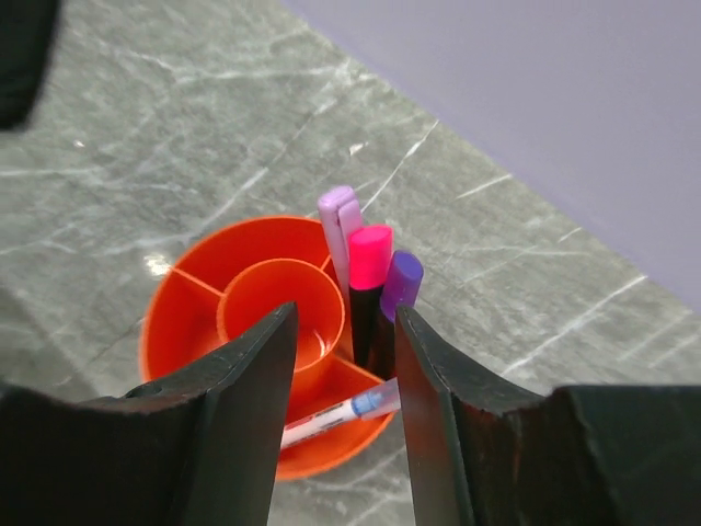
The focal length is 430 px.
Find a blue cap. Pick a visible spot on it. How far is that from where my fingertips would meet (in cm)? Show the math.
Where the fingertips would meet: at (343, 314), depth: about 14.9 cm
Blue cap: at (405, 273), depth: about 22.6 cm
Ahead = object depth - fingertip depth = 22.6 - 14.9 = 7.7 cm
Right of the fingertips: about 3.0 cm
Down from the fingertips: about -1.2 cm
Straight-line distance = sqrt(ahead^2 + right^2 + down^2) = sqrt(7.7^2 + 3.0^2 + (-1.2)^2) = 8.4 cm
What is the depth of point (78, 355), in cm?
31.2
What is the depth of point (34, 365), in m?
0.31
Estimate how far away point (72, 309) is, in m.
0.33
